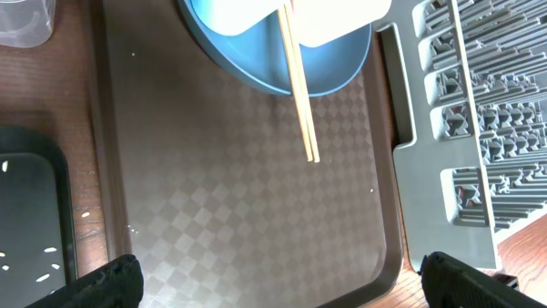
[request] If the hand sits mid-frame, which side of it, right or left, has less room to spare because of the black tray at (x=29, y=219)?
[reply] left
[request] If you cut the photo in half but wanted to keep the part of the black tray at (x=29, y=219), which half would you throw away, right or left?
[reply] right
